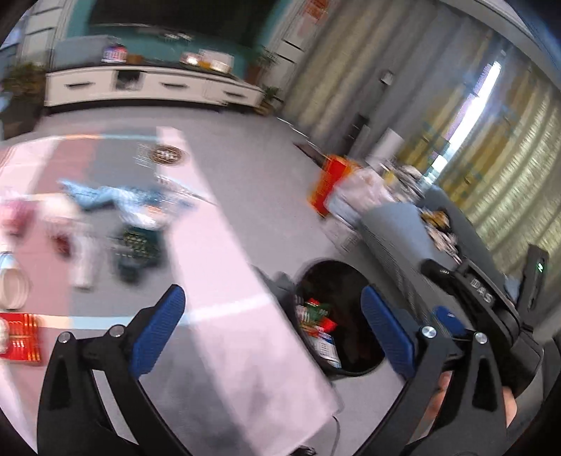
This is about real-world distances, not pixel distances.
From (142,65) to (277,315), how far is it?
1859mm

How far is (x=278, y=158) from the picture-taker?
1622 millimetres

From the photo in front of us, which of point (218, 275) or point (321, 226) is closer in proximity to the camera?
point (218, 275)

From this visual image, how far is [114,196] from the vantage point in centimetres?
24.7

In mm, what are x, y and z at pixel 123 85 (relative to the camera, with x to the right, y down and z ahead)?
(-1204, -1112, 1063)

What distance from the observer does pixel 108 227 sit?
0.234 m

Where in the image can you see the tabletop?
(224, 267)

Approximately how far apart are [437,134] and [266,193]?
1.516m

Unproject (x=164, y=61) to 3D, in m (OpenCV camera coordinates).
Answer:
(-0.980, -1.425, 1.237)

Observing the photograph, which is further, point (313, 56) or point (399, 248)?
point (313, 56)

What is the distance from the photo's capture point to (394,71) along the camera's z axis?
1.428m

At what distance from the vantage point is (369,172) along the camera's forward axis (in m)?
1.032

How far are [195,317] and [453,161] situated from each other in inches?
76.78

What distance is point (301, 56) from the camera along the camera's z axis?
1.980 m

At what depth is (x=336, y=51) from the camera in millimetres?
1774

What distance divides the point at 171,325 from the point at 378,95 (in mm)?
2033

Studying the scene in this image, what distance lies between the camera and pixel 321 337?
0.360 metres

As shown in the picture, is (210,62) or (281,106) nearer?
(210,62)
